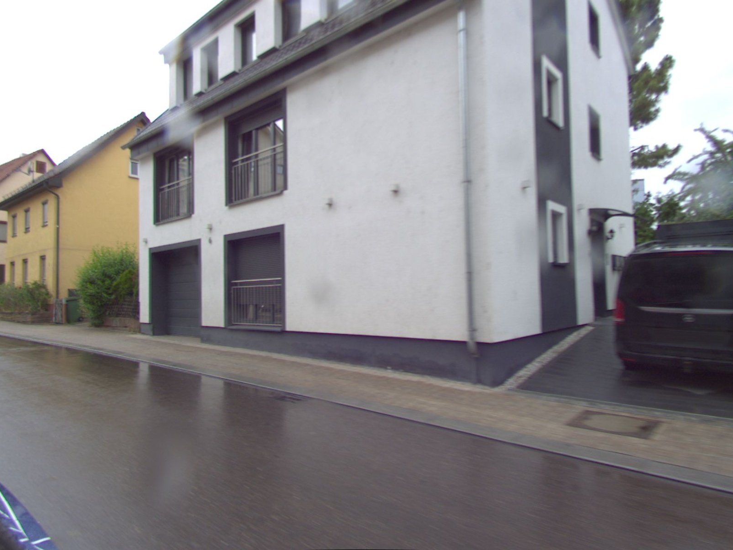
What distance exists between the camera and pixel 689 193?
18.9 metres

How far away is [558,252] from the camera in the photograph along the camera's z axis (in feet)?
29.1

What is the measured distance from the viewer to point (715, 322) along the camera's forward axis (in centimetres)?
574

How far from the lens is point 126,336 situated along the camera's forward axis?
14.1 meters

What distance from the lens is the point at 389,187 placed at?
7776 mm

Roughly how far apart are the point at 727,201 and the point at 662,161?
8.21 m

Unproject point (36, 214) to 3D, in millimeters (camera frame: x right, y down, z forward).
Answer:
(-15585, -2784, 21564)

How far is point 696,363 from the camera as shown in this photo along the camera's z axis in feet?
19.1

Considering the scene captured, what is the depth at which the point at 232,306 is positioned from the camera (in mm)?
11031

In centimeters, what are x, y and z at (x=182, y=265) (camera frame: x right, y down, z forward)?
(-543, -29, 1346)

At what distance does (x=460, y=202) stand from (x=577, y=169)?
14.5 feet

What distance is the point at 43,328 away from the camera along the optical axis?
1761cm

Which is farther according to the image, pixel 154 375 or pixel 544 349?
pixel 154 375

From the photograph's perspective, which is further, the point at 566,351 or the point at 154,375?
the point at 154,375

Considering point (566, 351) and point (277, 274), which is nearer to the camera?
point (566, 351)

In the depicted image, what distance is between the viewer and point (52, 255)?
64.7ft

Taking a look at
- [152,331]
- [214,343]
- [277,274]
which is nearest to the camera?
[277,274]

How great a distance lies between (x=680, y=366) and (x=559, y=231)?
3.67 metres

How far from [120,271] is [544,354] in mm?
14415

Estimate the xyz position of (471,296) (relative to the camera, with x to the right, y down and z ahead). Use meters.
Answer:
(1.56, 0.31, 6.80)

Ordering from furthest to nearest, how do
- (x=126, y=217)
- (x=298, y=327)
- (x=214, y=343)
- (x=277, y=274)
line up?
(x=126, y=217)
(x=214, y=343)
(x=277, y=274)
(x=298, y=327)

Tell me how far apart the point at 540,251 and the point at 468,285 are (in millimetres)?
1951

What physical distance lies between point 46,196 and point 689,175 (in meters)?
26.9
